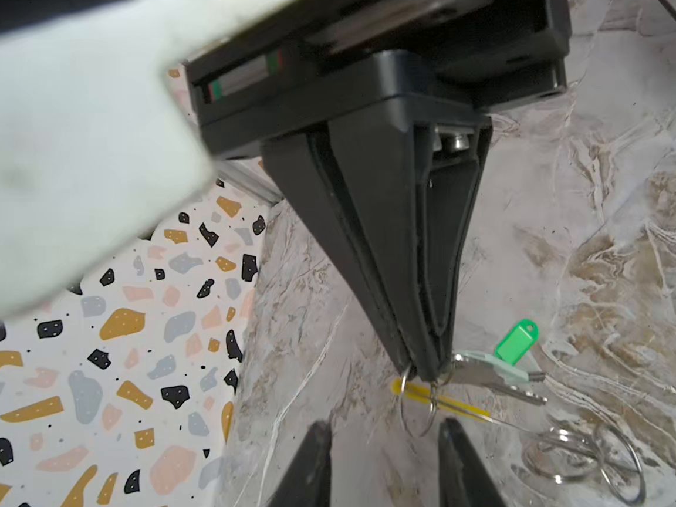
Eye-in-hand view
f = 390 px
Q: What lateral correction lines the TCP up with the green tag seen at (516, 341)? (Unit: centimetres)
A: 12.9 to the right
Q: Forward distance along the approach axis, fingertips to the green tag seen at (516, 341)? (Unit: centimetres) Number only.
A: 21.7
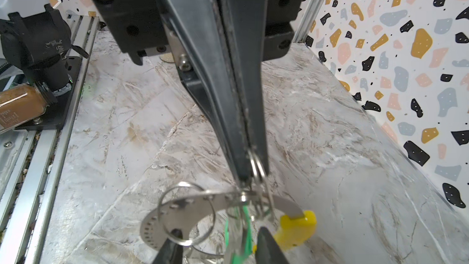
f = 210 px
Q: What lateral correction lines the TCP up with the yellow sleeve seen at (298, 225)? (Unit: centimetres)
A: 3.9 to the right
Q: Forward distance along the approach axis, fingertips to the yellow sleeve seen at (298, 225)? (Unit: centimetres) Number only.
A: 0.6
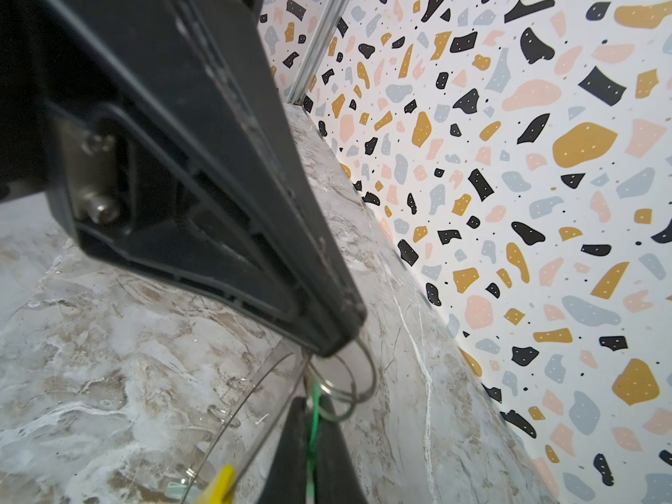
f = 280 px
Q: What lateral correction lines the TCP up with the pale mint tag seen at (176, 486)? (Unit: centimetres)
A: 11.7 to the left
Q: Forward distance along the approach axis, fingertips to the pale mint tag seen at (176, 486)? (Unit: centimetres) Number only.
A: 7.4
